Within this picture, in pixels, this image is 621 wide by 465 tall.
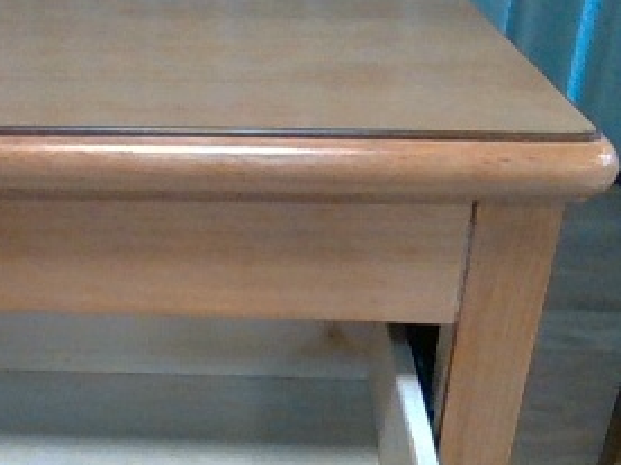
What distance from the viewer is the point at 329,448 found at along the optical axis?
49.0 centimetres

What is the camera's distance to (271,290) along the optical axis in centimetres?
40.8

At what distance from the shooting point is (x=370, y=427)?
20.04 inches

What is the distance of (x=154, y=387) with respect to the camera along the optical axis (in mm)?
535

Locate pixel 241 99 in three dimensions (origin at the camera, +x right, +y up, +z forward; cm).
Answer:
(-3.2, 5.9, 41.4)

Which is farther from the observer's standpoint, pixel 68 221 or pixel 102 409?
pixel 102 409

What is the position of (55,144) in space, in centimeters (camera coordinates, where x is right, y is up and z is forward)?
(-10.5, 3.6, 36.7)

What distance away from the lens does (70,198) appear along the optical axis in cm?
38.2

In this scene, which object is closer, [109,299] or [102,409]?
[109,299]

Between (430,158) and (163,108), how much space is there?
118 millimetres

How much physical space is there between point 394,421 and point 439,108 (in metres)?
0.151

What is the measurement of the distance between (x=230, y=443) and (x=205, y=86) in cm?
19.5

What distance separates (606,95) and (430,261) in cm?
128.4

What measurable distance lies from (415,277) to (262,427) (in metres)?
0.151

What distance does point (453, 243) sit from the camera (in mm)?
400

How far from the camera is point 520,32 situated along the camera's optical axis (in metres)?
1.563

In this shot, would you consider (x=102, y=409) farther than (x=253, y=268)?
Yes

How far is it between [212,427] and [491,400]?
15.9cm

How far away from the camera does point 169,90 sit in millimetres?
428

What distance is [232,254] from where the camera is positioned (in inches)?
15.70

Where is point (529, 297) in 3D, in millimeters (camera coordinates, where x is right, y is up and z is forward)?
(96, -30, 413)
